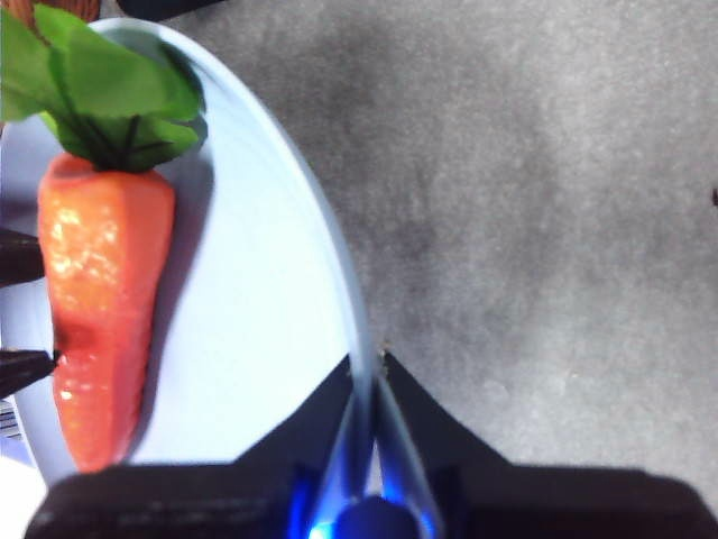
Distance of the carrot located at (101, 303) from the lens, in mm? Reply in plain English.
Measured from the camera, the carrot located at (101, 303) is 171 millimetres away.
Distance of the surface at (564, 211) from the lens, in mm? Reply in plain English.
Measured from the camera, the surface at (564, 211) is 179 millimetres away.
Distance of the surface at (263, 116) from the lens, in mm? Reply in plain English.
Measured from the camera, the surface at (263, 116) is 121 millimetres away.
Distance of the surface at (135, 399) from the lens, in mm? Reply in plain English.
Measured from the camera, the surface at (135, 399) is 194 millimetres away.
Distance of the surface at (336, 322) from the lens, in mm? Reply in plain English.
Measured from the camera, the surface at (336, 322) is 140 millimetres away.
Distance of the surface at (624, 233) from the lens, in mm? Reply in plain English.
Measured from the camera, the surface at (624, 233) is 170 millimetres away.
